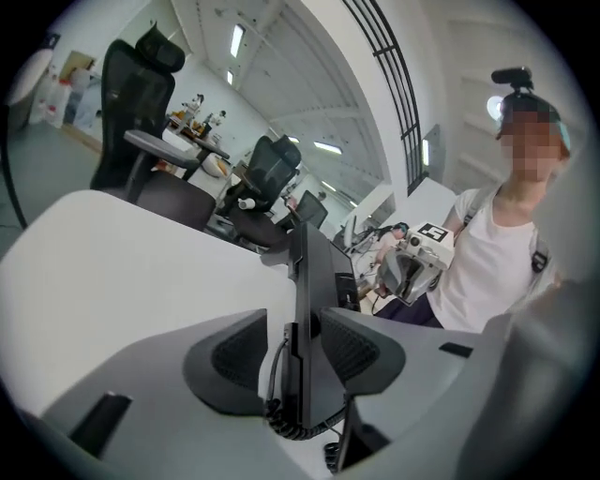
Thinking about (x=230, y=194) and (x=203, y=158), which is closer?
(x=203, y=158)

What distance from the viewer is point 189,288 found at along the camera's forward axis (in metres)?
0.105

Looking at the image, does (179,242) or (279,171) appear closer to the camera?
(179,242)

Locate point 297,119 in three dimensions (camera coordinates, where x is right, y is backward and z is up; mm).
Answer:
(46, -3381, 3553)

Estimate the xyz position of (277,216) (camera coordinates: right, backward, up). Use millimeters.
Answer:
(-234, -1796, 325)

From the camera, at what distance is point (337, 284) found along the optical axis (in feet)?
0.523

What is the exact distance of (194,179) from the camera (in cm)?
219.5

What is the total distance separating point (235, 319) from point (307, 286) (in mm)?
64

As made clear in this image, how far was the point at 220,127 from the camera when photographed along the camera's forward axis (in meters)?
3.619

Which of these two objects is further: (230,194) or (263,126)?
(263,126)

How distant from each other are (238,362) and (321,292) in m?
0.090

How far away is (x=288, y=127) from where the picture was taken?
4197 millimetres

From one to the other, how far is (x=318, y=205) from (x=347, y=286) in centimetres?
161.2

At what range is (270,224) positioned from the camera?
1.294m

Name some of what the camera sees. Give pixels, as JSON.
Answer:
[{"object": "black handset", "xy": [291, 376]}]

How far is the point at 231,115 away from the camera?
3.553 meters

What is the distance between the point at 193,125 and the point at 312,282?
5.500 meters

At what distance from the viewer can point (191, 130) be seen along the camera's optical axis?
3044 millimetres
